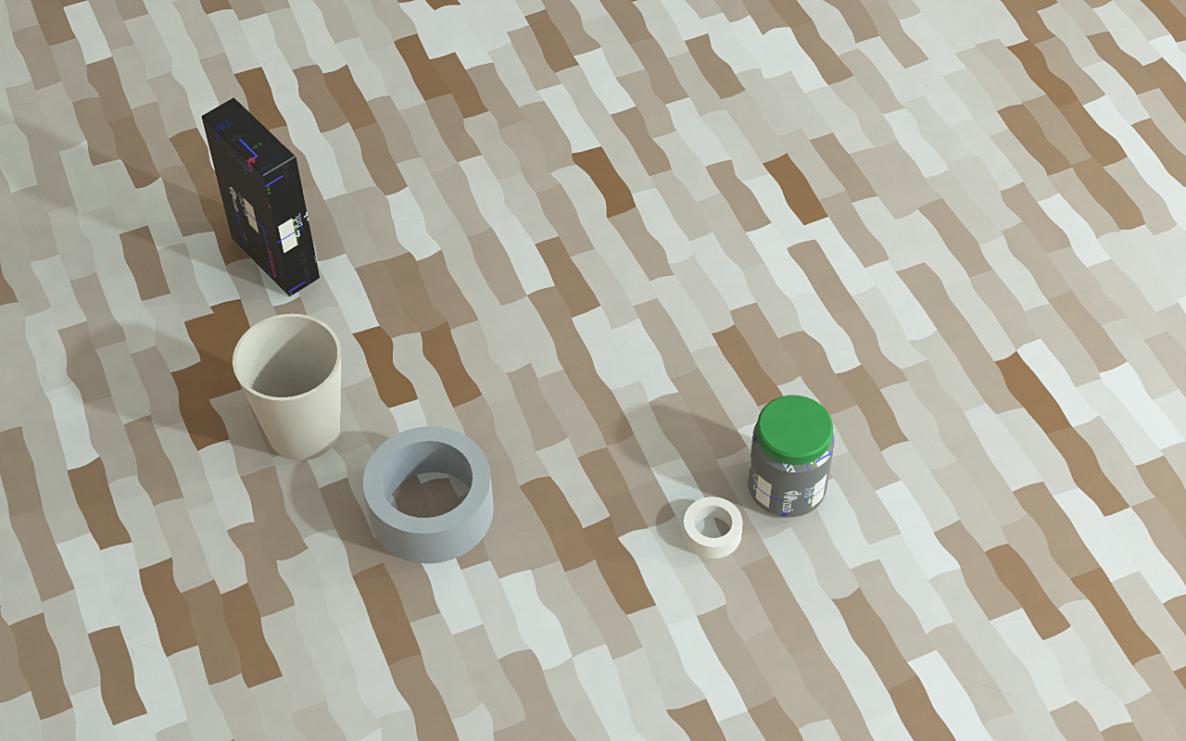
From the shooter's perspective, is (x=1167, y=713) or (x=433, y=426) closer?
(x=1167, y=713)

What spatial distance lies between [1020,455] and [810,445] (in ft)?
0.728

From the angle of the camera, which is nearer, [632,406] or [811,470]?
[811,470]

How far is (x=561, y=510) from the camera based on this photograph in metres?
1.602

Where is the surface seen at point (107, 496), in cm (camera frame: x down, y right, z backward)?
(10.7, -41.5, -161.4)

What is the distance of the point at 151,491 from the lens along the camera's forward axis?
5.303ft

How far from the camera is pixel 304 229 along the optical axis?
66.59 inches

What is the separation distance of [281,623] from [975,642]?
1.848 ft

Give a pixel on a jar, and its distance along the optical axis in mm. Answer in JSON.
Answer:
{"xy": [790, 456], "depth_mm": 1521}

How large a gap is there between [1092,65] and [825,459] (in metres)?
0.620

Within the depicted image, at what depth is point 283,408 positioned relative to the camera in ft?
5.084

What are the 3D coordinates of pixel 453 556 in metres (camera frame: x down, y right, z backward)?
(0.155, -0.116, -1.571)

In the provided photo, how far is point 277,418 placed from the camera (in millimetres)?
1567

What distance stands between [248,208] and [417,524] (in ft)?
1.152

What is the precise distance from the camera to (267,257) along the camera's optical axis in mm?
1726

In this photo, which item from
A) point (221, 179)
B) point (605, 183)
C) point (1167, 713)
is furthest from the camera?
point (605, 183)

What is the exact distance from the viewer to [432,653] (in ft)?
4.996

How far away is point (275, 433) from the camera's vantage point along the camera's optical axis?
5.235ft
